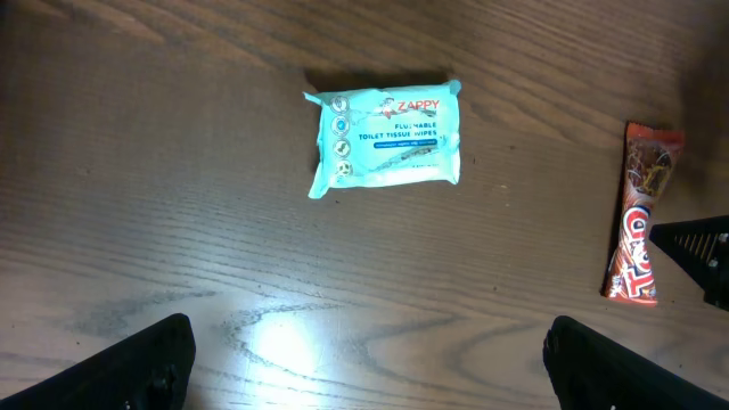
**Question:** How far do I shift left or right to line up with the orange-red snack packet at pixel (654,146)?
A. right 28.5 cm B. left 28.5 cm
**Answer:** A. right 28.5 cm

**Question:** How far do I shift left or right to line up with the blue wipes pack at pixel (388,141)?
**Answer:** right 1.7 cm

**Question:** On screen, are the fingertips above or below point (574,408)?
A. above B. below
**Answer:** A. above

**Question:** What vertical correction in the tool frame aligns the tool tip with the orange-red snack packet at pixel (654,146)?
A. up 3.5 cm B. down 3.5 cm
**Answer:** B. down 3.5 cm

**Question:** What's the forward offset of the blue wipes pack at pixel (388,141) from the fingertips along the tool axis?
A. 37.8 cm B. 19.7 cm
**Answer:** B. 19.7 cm

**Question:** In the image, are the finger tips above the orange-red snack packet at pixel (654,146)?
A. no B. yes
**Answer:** A. no

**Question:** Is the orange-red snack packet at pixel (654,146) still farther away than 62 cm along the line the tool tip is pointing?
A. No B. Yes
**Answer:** A. No

